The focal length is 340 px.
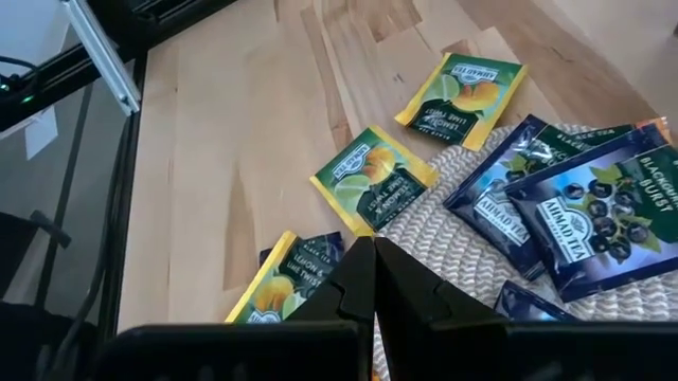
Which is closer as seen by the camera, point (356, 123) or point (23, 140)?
point (356, 123)

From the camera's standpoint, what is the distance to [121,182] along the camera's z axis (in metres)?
0.35

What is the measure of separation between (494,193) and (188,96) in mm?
326

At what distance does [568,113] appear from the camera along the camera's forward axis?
21.7cm

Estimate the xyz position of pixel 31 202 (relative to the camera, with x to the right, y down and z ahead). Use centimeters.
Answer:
(-174.4, 6.3, 189.0)

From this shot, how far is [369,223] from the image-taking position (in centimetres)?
22.3

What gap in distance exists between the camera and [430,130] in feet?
0.79

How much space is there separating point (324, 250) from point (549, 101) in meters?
0.18

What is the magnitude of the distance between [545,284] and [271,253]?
6.65 inches

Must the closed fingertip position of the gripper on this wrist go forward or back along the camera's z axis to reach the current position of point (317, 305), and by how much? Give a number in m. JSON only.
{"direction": "back", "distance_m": 0.046}

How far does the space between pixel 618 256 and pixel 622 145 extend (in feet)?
0.19

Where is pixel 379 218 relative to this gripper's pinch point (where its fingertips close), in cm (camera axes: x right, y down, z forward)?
(1.2, -0.1, 11.3)

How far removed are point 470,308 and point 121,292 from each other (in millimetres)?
316

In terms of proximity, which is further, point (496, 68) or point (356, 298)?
point (496, 68)

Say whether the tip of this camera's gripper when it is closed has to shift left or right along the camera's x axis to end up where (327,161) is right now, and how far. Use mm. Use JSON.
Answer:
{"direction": "left", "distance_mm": 24}

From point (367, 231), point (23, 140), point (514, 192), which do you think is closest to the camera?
point (514, 192)

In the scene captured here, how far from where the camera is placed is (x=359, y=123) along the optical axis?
0.895ft

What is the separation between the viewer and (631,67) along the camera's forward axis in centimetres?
21.5

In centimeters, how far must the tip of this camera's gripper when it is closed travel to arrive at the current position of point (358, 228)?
11.7

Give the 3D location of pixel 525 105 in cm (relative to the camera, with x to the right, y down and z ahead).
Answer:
(12.2, -5.8, 22.9)

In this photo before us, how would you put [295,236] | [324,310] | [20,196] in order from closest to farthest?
[324,310] → [295,236] → [20,196]

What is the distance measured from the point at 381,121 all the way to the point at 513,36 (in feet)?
0.38

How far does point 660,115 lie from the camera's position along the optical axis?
0.20m

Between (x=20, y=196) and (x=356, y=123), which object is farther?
(x=20, y=196)

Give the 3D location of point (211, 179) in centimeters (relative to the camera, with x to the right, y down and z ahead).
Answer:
(-11.9, -1.1, 30.5)

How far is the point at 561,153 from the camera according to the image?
18.9 cm

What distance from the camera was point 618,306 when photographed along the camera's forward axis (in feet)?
0.53
